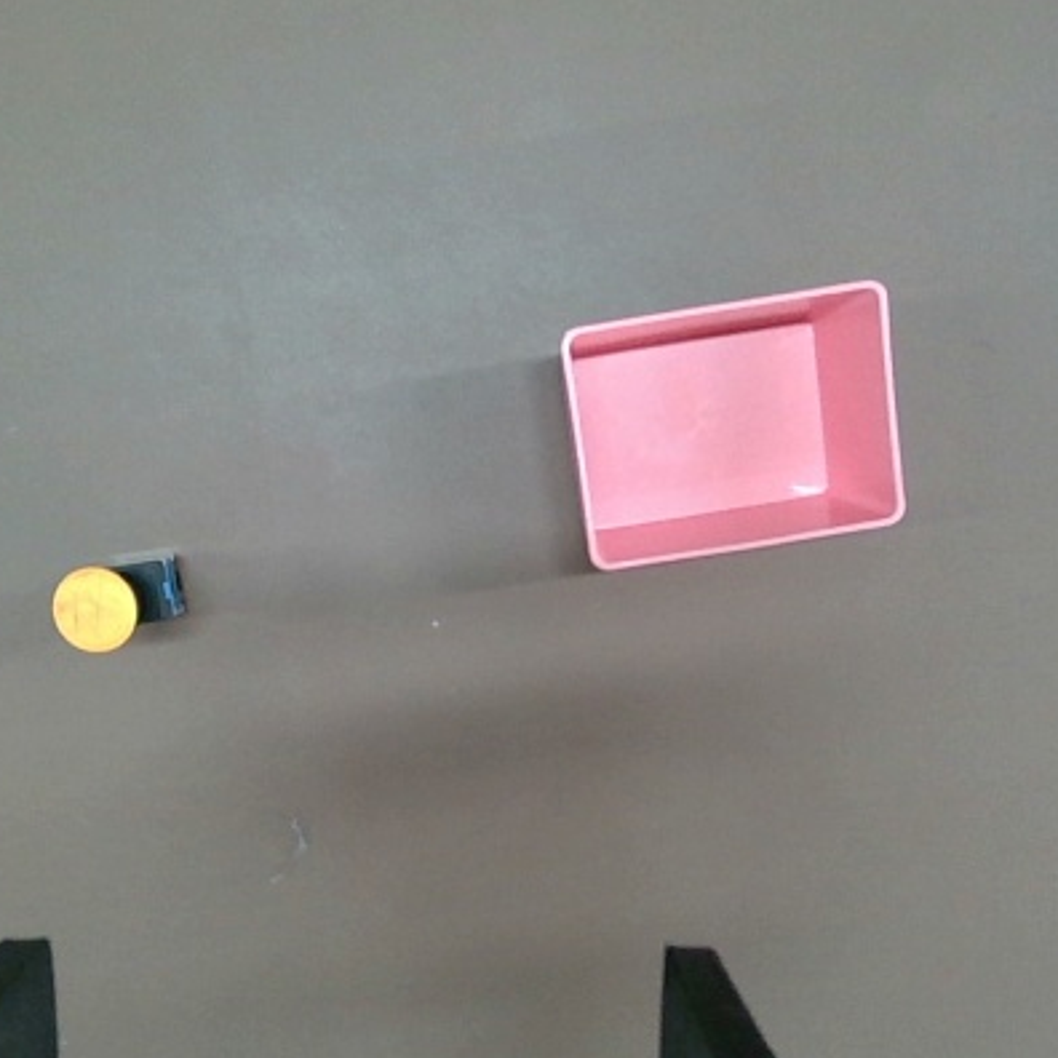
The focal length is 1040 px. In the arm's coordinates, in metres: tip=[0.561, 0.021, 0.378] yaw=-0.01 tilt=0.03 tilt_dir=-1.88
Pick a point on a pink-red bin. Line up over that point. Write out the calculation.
Pink-red bin: pixel (730, 434)
Spot straight below the gripper: (414, 608)
Offset right in the picture ≈ 0.162 m
Offset up in the picture ≈ 0.089 m
Picture right, in the arm's axes = (cos(yaw), sin(yaw)) = (cos(-0.01), sin(-0.01)) = (1.000, -0.010)
Picture up, in the arm's axes = (-sin(yaw), cos(yaw)) = (0.010, 1.000)
Move = offset right × picture right + offset up × picture up = 0.162 × (1.000, -0.010) + 0.089 × (0.010, 1.000) = (0.163, 0.087) m
Target = tip + move = (0.561, 0.021) + (0.163, 0.087) = (0.724, 0.108) m
Distance to move = √(0.163² + 0.087²) = 0.185 m
Lined up before moving (within 0.02 m)? 0.185 ≥ 0.02, so no
